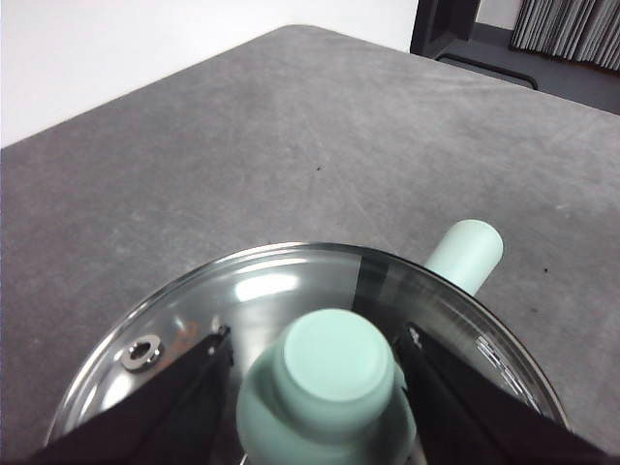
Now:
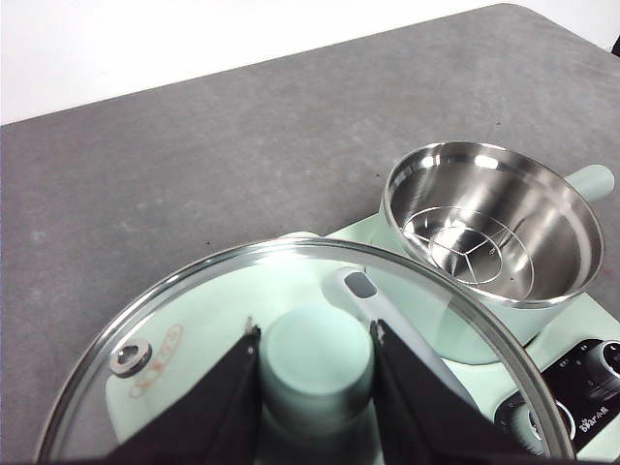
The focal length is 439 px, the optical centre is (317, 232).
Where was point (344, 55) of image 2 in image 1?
[91, 128]
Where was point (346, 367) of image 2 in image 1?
moved
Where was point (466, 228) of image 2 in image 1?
hidden
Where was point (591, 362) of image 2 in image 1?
out of view
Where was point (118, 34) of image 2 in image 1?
out of view
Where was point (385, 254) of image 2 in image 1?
moved
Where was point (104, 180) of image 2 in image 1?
out of view
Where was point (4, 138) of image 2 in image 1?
out of view
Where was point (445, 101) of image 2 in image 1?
[244, 156]
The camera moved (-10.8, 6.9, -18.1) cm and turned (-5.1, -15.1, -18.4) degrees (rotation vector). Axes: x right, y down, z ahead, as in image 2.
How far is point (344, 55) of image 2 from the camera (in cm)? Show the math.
Match in image 1: (91, 128)
Lens distortion: small
Without the rotation = (91, 128) rotated by (5.1, 15.1, 18.4) degrees = (263, 51)
Shift in x = 263 − 344 = -81 px
Pixels from centre = 263 − 317 = -54 px
Depth = (focal length × move right − pixels from centre × move ahead) ÷ shift = (439 × (-10.8) − (-54) × (-18.1)) ÷ (-81) = (-4741.2 − 977.4) ÷ (-81) = -5718.6 ÷ (-81) = 70.6 cm
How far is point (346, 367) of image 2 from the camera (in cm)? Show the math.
Match in image 1: it moved, so can't triangulate
Estimated depth ≈ 9.9 cm
